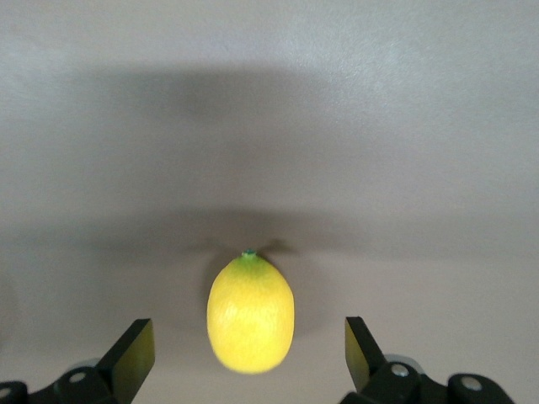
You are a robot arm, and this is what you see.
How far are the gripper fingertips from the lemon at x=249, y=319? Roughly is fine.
about 5 centimeters

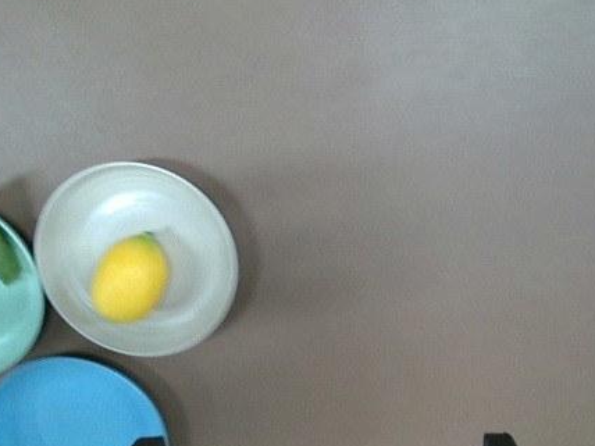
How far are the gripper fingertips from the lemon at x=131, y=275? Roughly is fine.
about 38 centimeters

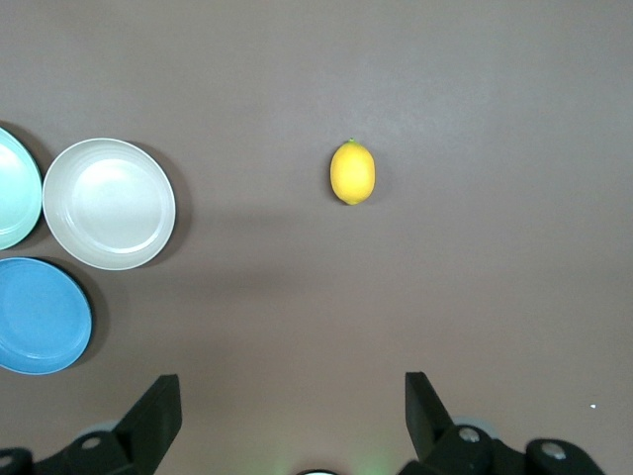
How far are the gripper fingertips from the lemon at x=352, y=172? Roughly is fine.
about 40 centimeters

